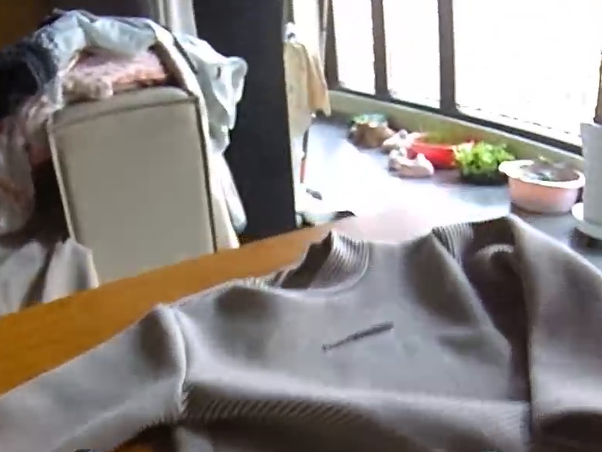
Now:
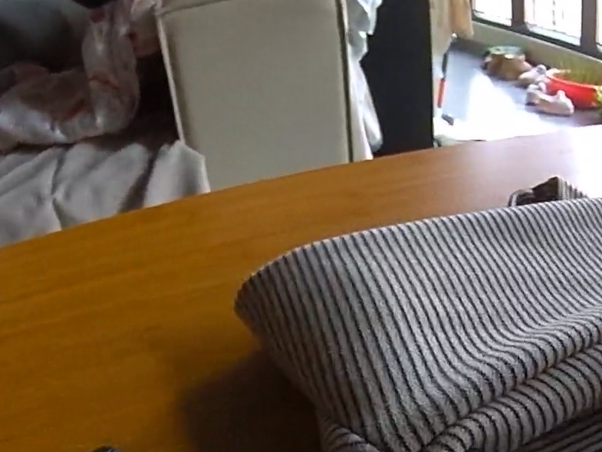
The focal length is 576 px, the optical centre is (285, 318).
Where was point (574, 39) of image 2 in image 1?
[434, 102]
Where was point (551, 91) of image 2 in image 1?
[412, 155]
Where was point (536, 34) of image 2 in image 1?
[398, 100]
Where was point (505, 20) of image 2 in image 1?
[369, 89]
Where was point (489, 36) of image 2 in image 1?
[354, 106]
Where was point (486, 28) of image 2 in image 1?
[351, 98]
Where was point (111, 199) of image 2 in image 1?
[17, 292]
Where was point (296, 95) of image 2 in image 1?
[166, 194]
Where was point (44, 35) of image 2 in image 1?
out of view
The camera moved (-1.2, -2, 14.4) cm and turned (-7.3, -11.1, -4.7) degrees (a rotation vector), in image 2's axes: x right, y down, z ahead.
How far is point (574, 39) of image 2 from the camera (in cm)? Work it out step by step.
In image 1: (434, 102)
Lens distortion: too large to triangulate
Depth by eye ≈ 256.1 cm
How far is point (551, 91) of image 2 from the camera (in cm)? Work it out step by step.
In image 1: (412, 155)
Lens distortion: too large to triangulate
Depth by eye ≈ 228.9 cm
